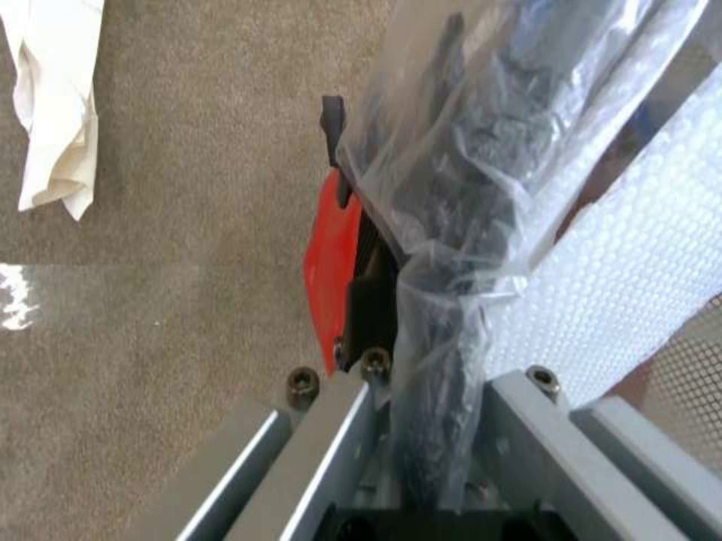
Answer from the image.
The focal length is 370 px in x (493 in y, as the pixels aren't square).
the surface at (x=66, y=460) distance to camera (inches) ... 13.0
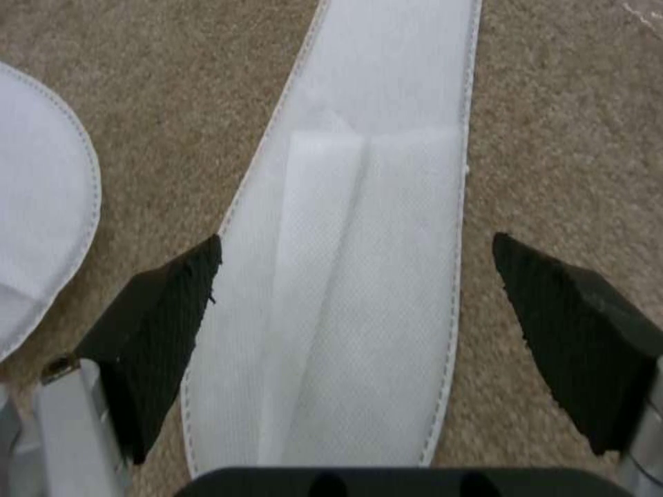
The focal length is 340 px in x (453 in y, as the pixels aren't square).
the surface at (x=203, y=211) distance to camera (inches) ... 6.5
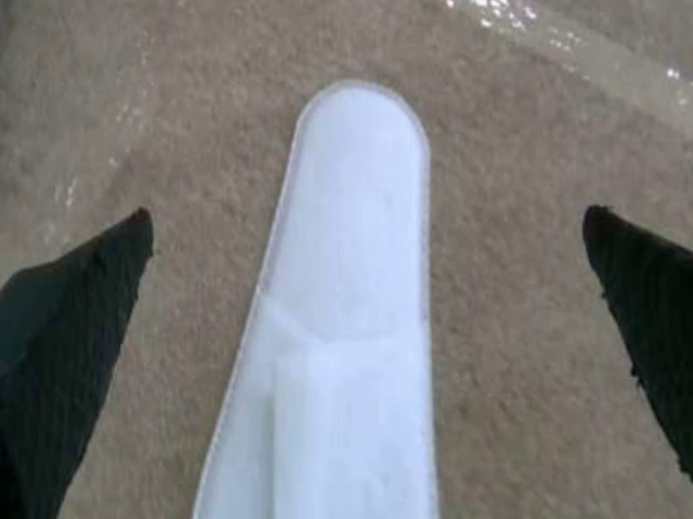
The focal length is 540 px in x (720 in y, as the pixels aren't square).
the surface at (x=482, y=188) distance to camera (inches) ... 13.0
